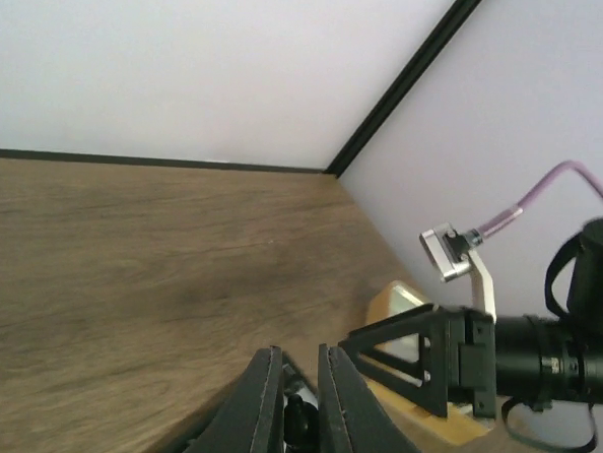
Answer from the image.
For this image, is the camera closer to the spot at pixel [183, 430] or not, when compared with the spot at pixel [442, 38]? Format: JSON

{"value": true}

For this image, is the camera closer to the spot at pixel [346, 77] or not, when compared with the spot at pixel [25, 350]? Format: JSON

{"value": false}

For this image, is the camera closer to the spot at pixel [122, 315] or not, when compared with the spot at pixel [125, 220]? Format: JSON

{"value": true}

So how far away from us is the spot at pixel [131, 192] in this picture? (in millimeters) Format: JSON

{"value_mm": 546}

